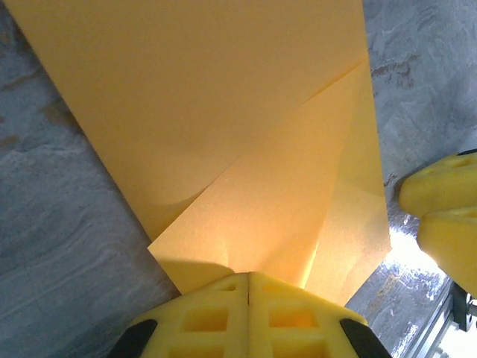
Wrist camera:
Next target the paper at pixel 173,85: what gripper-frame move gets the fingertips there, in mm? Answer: I'd say 17 millimetres to the left, 62 millimetres up and 1 millimetre forward.
